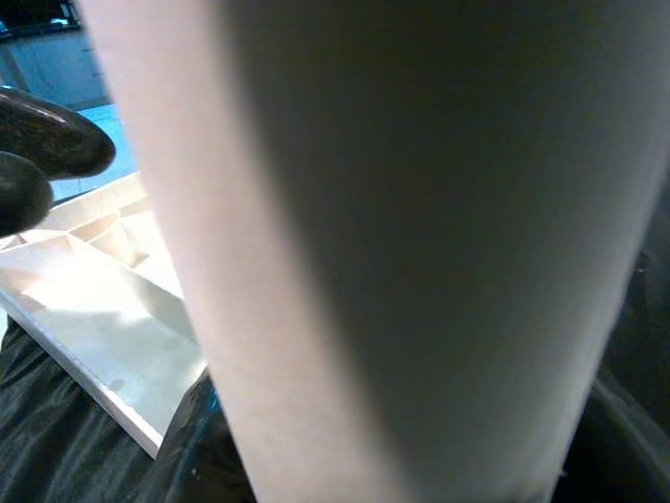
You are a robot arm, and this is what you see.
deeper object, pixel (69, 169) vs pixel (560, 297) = Pixel (69, 169)
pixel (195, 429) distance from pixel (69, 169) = 114 millimeters
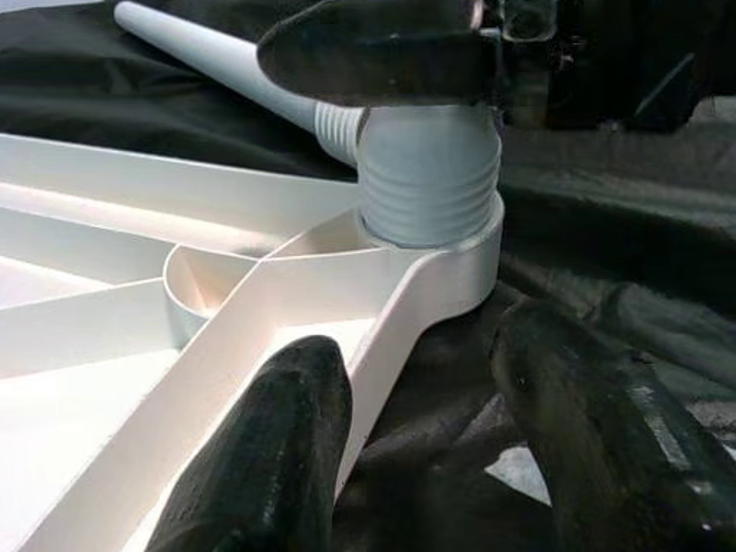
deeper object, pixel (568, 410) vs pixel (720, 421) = Pixel (720, 421)
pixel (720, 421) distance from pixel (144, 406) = 160 millimeters
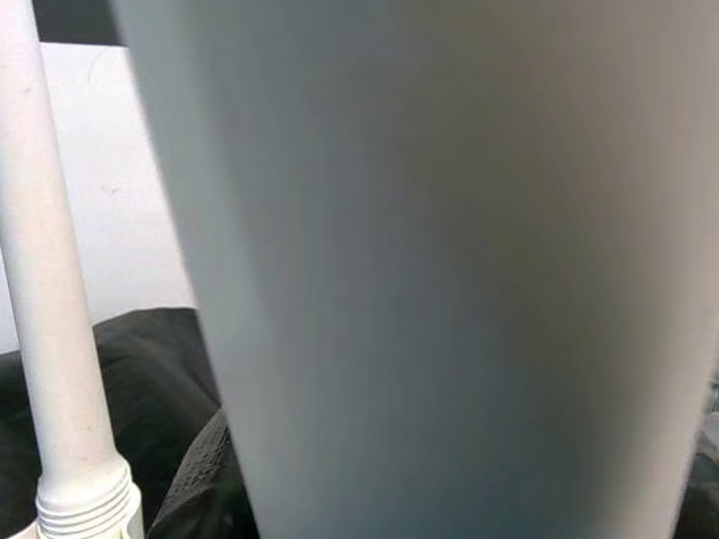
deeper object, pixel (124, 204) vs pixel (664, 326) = Pixel (124, 204)
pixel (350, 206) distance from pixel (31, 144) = 253 millimeters
